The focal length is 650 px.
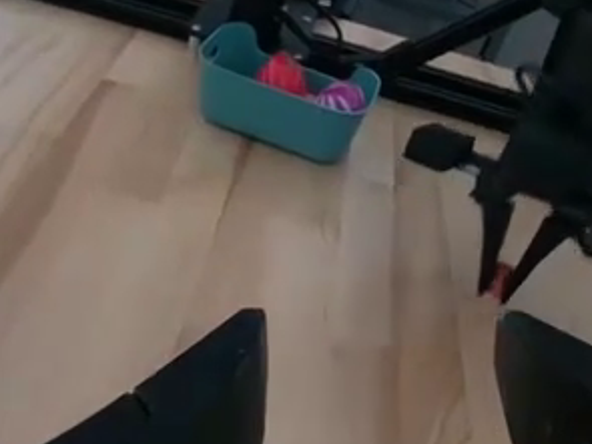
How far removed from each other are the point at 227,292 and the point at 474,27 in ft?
1.30

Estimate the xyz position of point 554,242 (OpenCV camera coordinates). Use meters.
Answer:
(0.175, 0.014, 0.432)

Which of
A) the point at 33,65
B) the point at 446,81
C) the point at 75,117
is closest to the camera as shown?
the point at 75,117

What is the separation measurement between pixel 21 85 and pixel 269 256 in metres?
0.27

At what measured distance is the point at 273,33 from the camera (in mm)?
685

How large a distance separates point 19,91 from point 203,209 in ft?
0.66

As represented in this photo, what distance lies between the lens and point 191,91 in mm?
625

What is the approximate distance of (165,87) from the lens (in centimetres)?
61.6

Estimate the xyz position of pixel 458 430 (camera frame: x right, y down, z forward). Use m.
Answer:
(0.100, 0.128, 0.392)

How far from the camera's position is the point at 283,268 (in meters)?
0.47

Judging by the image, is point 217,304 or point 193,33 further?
point 193,33

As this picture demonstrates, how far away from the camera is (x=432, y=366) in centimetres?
42.9

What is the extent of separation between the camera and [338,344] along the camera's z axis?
0.42 m

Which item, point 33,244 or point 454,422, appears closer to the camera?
point 454,422

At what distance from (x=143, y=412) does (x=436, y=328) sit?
40.8 centimetres

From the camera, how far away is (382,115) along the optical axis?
2.236ft

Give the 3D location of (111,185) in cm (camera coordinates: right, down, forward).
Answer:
(-13.7, -2.7, 49.0)

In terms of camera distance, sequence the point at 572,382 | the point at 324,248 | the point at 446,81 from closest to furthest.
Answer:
the point at 572,382
the point at 324,248
the point at 446,81

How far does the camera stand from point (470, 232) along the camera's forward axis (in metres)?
0.56

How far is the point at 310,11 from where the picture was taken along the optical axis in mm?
774

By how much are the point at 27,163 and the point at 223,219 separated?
150mm

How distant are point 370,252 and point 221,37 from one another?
0.824 feet

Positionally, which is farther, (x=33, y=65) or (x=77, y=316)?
(x=33, y=65)
